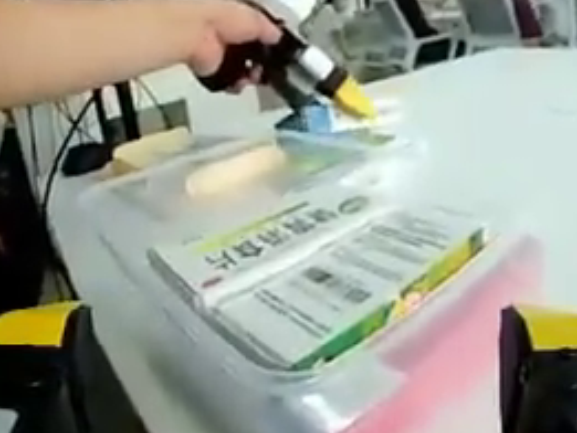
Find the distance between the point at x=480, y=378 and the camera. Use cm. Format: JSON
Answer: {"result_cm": 18.6}
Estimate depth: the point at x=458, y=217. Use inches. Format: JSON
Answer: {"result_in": 8.6}
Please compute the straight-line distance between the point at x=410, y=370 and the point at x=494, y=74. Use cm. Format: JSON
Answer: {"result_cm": 84.3}
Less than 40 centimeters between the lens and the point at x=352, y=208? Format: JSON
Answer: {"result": true}
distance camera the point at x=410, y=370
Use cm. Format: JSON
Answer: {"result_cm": 15.2}
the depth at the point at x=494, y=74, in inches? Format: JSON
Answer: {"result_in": 32.9}
